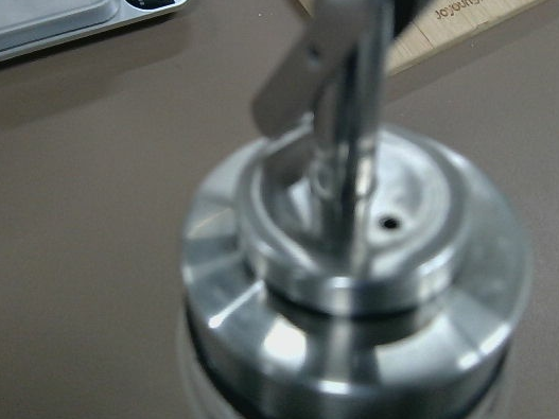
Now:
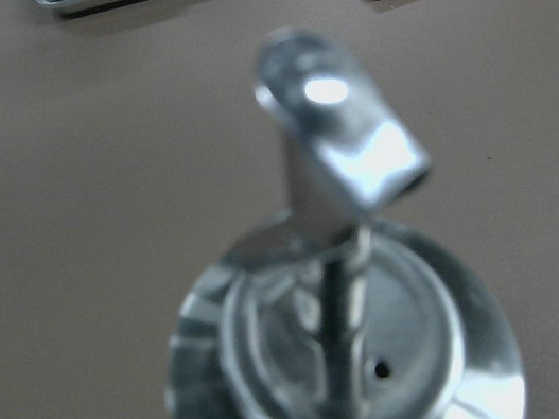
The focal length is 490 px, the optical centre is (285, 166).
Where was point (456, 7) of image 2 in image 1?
[450, 113]
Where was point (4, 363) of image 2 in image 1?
out of view
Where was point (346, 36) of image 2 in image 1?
hidden
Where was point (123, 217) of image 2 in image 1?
out of view
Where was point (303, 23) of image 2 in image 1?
hidden
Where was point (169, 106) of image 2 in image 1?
[118, 287]
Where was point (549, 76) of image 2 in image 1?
[538, 244]
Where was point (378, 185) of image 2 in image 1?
moved
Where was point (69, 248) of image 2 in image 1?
out of view
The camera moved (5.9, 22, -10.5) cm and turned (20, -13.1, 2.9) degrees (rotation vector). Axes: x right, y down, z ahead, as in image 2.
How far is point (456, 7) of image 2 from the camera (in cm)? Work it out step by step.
Same point in image 1: (450, 113)
Lens distortion: small
Without the rotation = (450, 113) rotated by (-20, 13.1, -2.9) degrees = (595, 278)
Parallax in y = 278 - 7 = 271 px
Pixels from centre = 278 - 166 = 112 px
Depth = (focal length * move down - pixels from centre * move ahead) / parallax = (490 * 22 - 112 * (-10.5)) / 271 = (10780 - (-1176)) / 271 = 11956 / 271 = 44.1 cm
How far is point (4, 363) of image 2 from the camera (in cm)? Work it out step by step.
Same point in image 1: out of view, so can't triangulate
Depth by eye ~ 24.1 cm
